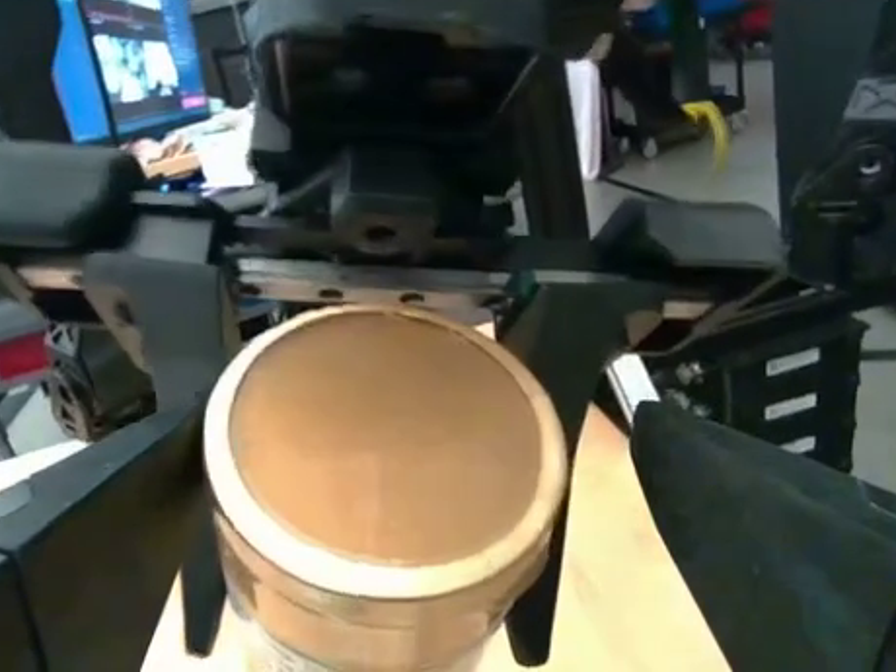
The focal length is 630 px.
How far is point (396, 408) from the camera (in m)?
0.11
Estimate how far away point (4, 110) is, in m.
0.38
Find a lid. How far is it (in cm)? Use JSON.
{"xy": [386, 445], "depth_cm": 10.5}
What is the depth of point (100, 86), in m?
0.92
